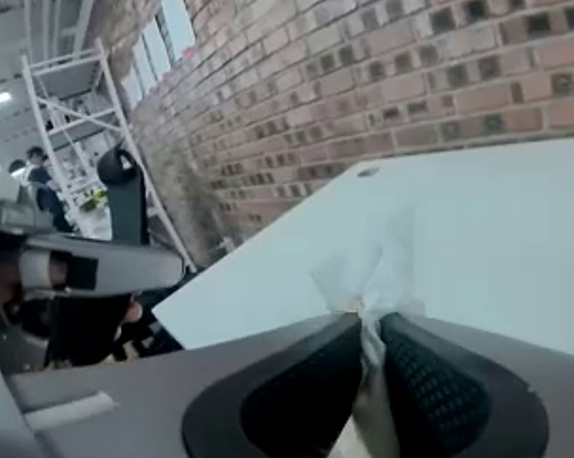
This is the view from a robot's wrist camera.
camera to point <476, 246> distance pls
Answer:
27.2 cm
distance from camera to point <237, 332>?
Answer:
33.6 cm
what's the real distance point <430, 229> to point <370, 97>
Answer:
44.7 cm
